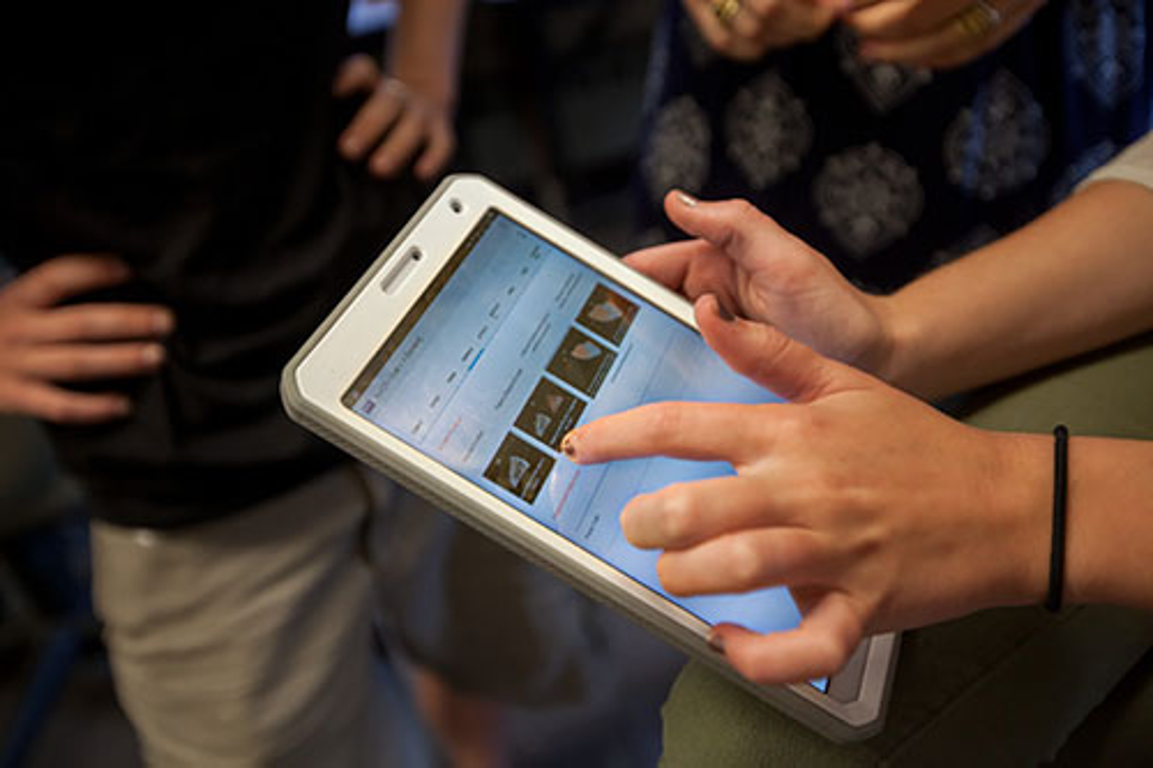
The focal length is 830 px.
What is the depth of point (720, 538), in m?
0.225
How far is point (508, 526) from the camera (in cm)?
26.7
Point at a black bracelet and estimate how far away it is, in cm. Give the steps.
Pixel: (1059, 517)
Opposite edges: (1054, 612), (1064, 425)
Size in pixels = √((1064 − 1054)² + (612 − 425)²) = 187 px
Actual size ≈ 5.5 cm
Depth = focal length × actual size / size in pixels = 830 × 5.5 / 187 = 24.4 cm
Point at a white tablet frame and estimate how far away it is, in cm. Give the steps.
Pixel: (476, 503)
Opposite edges: (356, 287), (858, 739)
Size in pixels = √((858 − 356)² + (739 − 287)²) = 676 px
Actual size ≈ 22.2 cm
Depth = focal length × actual size / size in pixels = 830 × 22.2 / 676 = 27.3 cm
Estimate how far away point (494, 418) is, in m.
0.286
